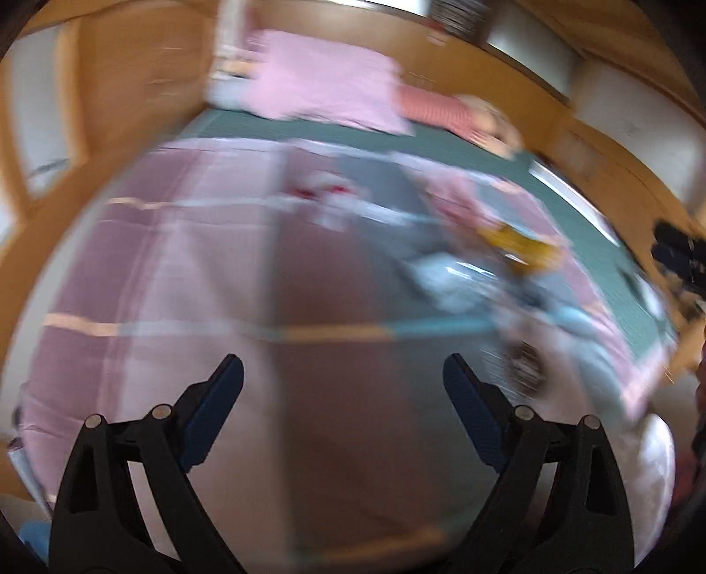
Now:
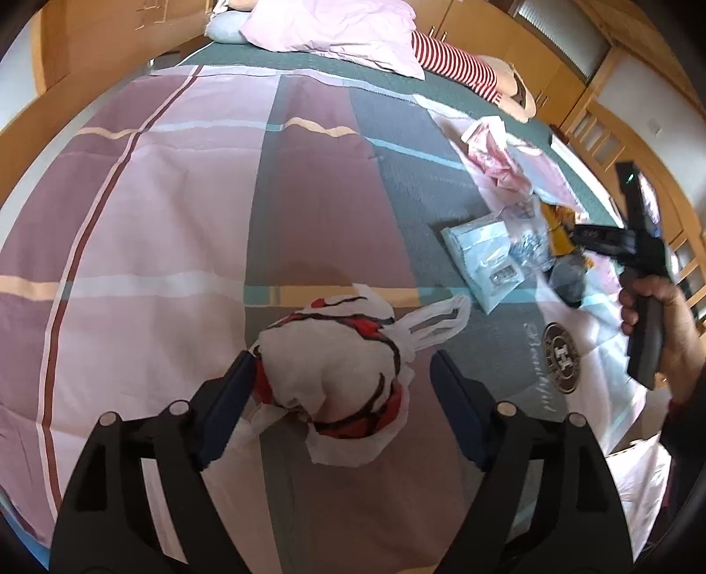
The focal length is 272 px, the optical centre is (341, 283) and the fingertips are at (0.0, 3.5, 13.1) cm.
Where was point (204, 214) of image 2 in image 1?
[229, 276]
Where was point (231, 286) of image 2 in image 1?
[255, 329]
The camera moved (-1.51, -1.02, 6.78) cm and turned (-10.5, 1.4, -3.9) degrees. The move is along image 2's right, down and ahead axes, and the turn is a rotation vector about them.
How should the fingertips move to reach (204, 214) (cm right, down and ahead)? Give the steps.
Match in image 1: (229, 276)
Lens distortion: too large to triangulate
Depth by eye ≈ 17.9 cm
Right of the camera ≈ -10.2 cm
Down from the camera ≈ -5.1 cm
From the fingertips = (right, down, depth) - fingertips = (-10.2, -5.1, 17.9) - (0.0, 3.5, 13.1) = (-10.2, -8.6, 4.8) cm
Between the fingers? no
